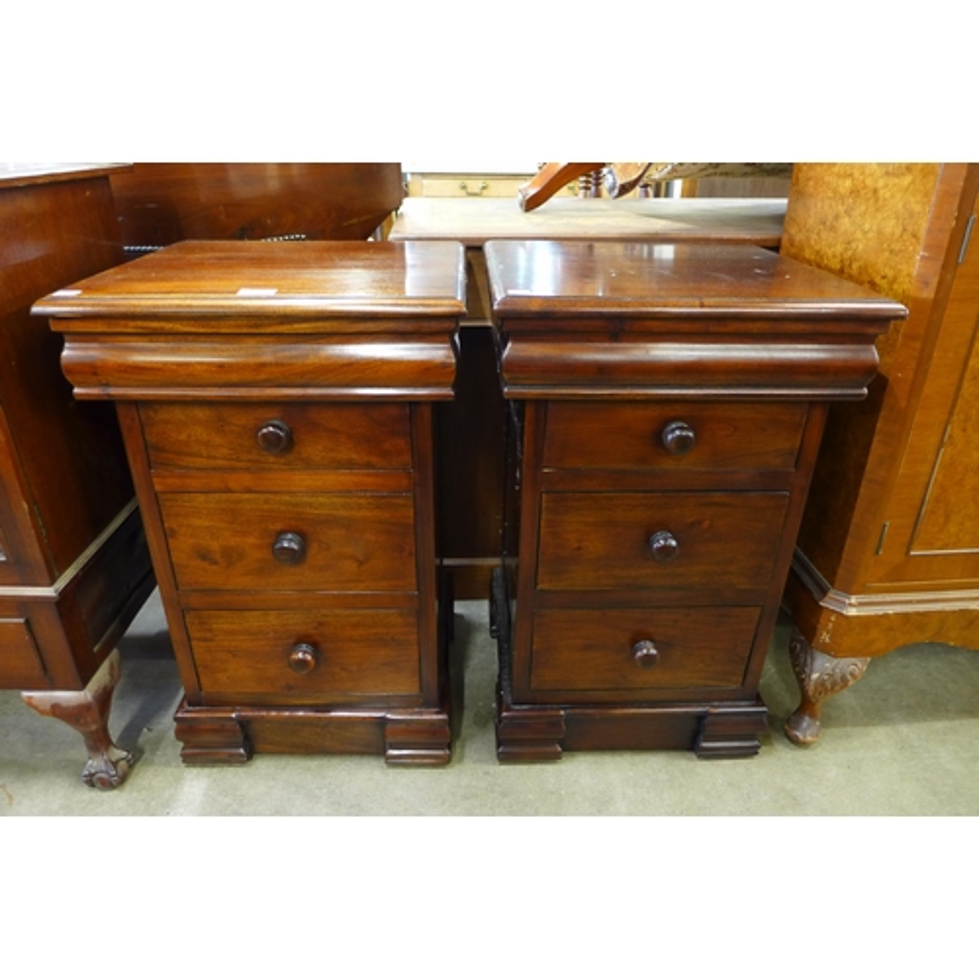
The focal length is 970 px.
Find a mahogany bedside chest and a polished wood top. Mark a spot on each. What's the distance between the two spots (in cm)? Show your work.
Mahogany bedside chest: pixel (286, 480), depth ≈ 114.9 cm
Polished wood top: pixel (269, 284), depth ≈ 109.2 cm
Gap in the image plane ≈ 22.0 cm
Depth gap = 114.9 − 109.2 = 5.7 cm
Straight-line distance = √(gap in the image plane² + depth gap²) = √(22.0² + 5.7²) = 22.7 cm
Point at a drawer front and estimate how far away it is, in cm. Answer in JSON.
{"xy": [277, 437], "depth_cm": 110.0}
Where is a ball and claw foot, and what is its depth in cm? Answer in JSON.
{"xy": [91, 723], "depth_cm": 126.5}
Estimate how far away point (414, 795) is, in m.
1.317
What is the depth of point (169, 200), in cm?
153.0
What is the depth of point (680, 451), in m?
1.121
